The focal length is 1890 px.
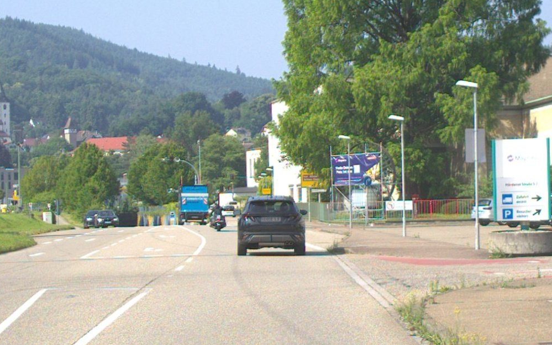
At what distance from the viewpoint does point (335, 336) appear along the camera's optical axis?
72.4 feet

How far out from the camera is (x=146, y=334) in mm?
22119

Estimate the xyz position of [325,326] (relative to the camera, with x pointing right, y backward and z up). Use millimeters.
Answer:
(627, -23844, -1930)

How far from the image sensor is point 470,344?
18.5 metres

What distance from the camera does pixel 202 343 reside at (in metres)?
20.7

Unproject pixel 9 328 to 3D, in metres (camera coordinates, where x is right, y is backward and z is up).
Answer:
(-3.27, -23.07, -1.89)

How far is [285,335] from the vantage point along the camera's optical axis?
22259 millimetres

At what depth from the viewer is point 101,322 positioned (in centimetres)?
2423

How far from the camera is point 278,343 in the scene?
20.9m

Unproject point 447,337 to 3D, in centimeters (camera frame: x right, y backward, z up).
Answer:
(186, -2057, -178)

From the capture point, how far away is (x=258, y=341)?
21.2 metres

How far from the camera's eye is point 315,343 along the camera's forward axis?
20966 mm
